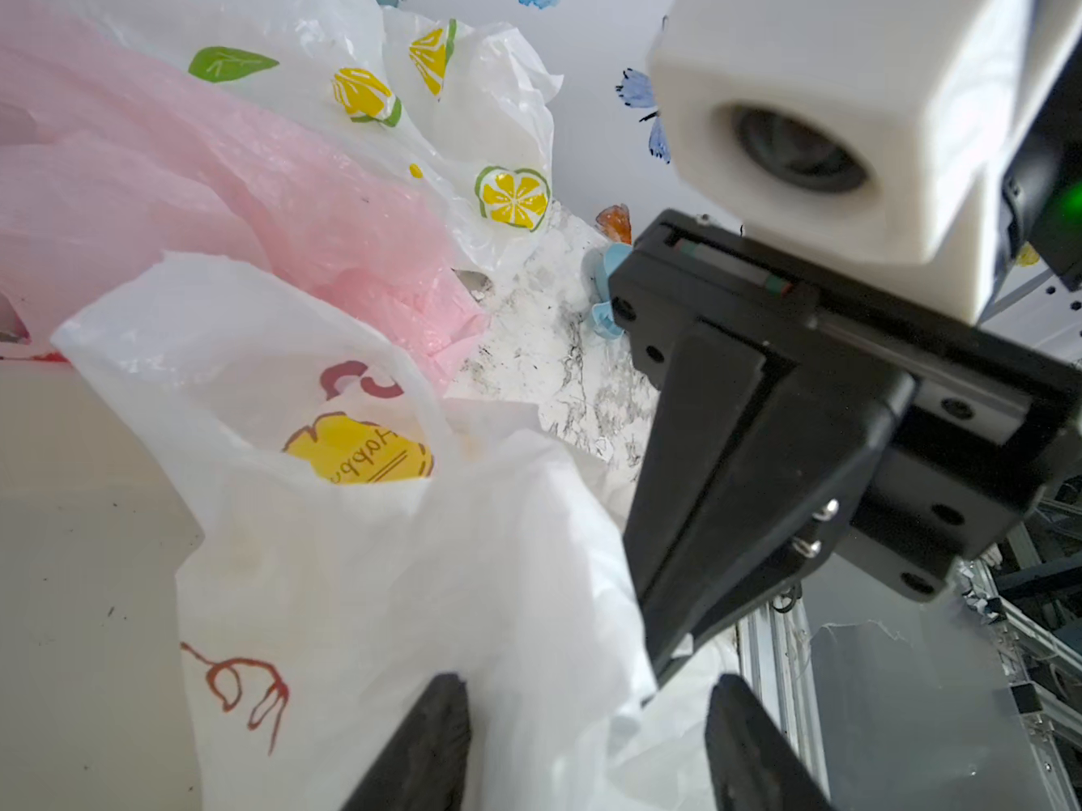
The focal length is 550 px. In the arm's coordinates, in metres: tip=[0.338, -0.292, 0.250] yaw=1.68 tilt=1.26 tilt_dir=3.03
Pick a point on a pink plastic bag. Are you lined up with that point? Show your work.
Pink plastic bag: pixel (14, 159)
Going straight down, the gripper lands at: (581, 695)
Offset right in the picture ≈ -0.156 m
Offset up in the picture ≈ 0.133 m
Picture right, in the arm's axes = (cos(yaw), sin(yaw)) = (cos(1.68), sin(1.68)) = (-0.109, 0.994)
Picture up, in the arm's axes = (-sin(yaw), cos(yaw)) = (-0.994, -0.109)
Move = offset right · picture right + offset up · picture up = -0.156 · (-0.109, 0.994) + 0.133 · (-0.994, -0.109) = (-0.115, -0.170) m
Goal = tip + move = (0.338, -0.292) + (-0.115, -0.170) = (0.223, -0.462) m
Length of the move = √((-0.115)² + (-0.170)²) = 0.205 m
Lined up (within 0.02 m)? 0.205 ≥ 0.02, so no
